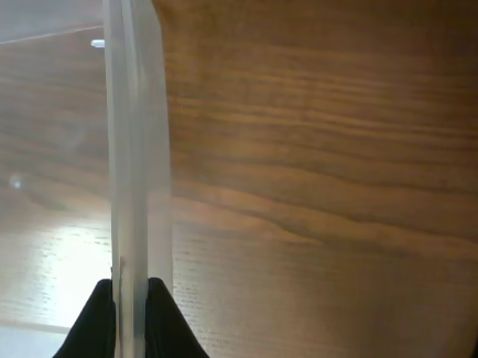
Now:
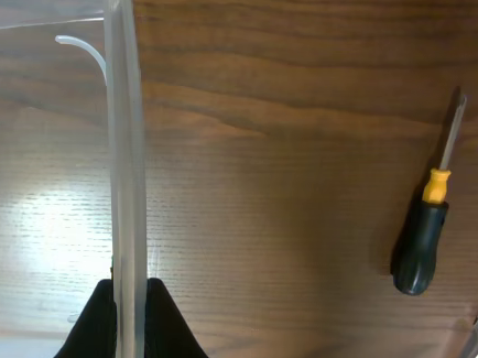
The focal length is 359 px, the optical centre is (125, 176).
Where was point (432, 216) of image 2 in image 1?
out of view
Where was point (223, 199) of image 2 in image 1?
[278, 301]
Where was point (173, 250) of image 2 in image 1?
[224, 346]
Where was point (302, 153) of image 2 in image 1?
[360, 264]
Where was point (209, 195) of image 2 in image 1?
[265, 296]
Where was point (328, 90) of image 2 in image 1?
[388, 208]
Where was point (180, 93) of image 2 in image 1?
[243, 198]
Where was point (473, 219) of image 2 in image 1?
out of view
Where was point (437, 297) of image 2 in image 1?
out of view
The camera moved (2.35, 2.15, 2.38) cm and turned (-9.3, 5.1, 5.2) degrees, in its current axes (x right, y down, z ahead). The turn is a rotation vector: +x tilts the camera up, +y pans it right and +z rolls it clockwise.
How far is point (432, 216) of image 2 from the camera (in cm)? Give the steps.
Match in image 1: out of view, so can't triangulate
Estimated depth ≈ 24.4 cm
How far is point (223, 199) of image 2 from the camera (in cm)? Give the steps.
Match in image 1: (278, 301)
Lens distortion: small
Corrected for the turn = (278, 301) rotated by (9.3, -5.1, -5.2) degrees = (244, 224)
Shift in y = 224 - 199 = 25 px
Pixels from centre = 224 - 176 = 48 px
Depth = (focal length * move down - pixels from centre * move ahead) / shift = (359 * 2.15 - 48 * 2.38) / 25 = (771.85 - 114.24) / 25 = 657.61 / 25 = 26.3 cm
